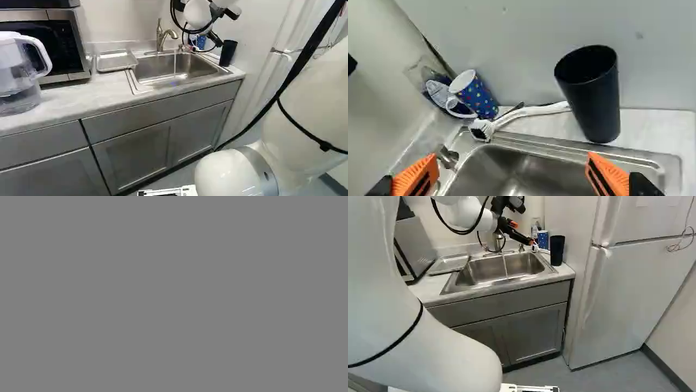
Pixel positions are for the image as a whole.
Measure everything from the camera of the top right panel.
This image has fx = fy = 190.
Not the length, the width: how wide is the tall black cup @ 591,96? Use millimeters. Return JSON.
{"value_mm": 80}
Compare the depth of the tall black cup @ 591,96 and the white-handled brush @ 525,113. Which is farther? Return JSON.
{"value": "white-handled brush"}
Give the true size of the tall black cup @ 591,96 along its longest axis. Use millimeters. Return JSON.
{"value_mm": 176}
